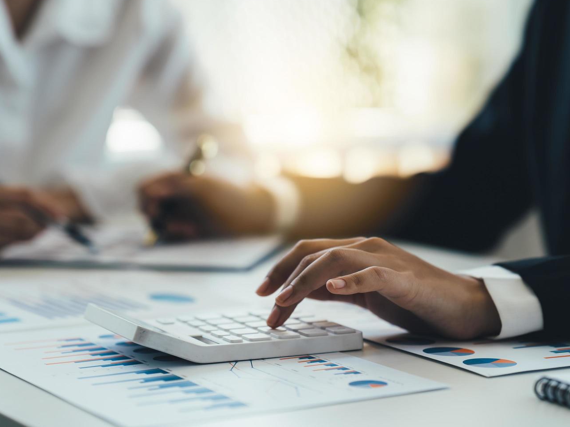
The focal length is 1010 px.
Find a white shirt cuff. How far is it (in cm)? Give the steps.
Location: (510, 300)
Opposite edges: (484, 266), (534, 331)
Size in pixels = √((534 - 484)² + (331 - 266)²) = 82 px
Real size ≈ 5.3 cm
Distance from the camera = focal length · real size / size in pixels = 1010 · 5.3 / 82 = 65.3 cm
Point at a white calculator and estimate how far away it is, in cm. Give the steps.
Location: (229, 335)
Opposite edges: (85, 315), (362, 341)
Size in pixels = √((362 - 85)² + (341 - 315)²) = 278 px
Real size ≈ 17.3 cm
Distance from the camera = focal length · real size / size in pixels = 1010 · 17.3 / 278 = 62.9 cm
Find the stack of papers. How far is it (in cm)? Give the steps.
Location: (141, 255)
Opposite edges: (2, 251), (274, 251)
Size in pixels = 274 - 2 = 272 px
Real size ≈ 26.8 cm
Distance from the camera = focal length · real size / size in pixels = 1010 · 26.8 / 272 = 99.5 cm
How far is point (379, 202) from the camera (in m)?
1.16
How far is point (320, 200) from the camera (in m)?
1.15
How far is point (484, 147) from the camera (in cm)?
117.0
